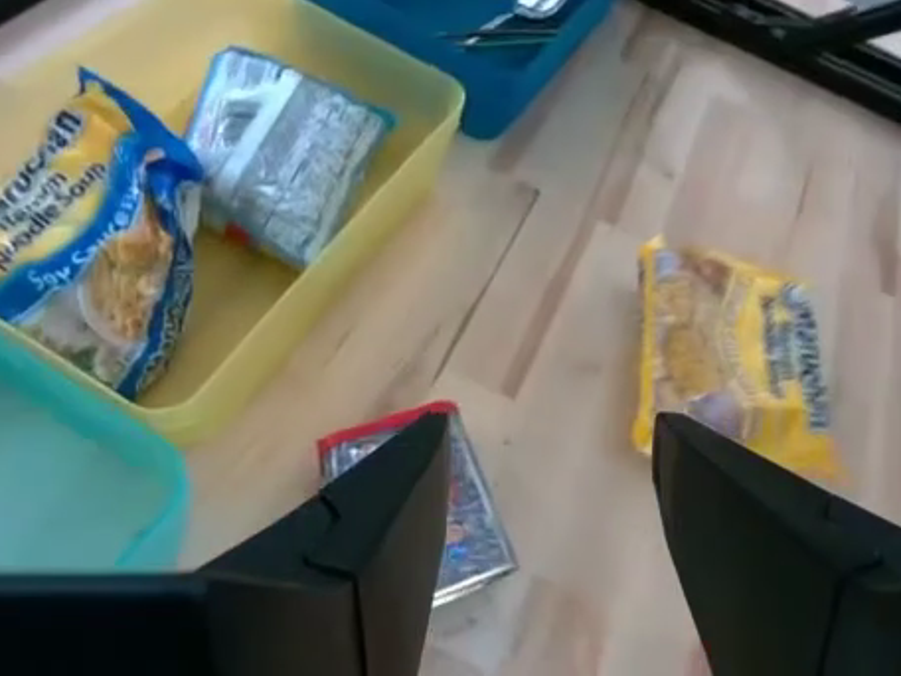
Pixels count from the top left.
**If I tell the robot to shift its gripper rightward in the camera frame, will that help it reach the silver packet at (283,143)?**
No

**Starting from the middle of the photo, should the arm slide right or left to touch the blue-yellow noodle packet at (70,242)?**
Left

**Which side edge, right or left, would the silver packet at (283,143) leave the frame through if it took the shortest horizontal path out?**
Left

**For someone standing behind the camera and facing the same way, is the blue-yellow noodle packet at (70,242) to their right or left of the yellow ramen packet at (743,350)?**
Left

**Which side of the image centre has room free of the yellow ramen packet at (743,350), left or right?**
Left

